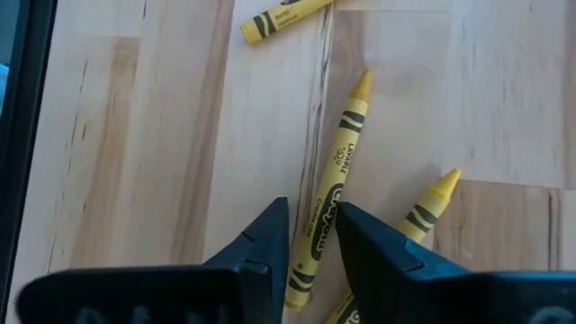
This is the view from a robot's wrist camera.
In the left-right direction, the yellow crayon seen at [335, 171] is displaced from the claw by 0.005 meters to the right.
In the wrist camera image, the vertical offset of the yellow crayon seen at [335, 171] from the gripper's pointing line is 0.016 meters up.
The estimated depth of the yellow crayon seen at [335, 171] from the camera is 0.105 meters.
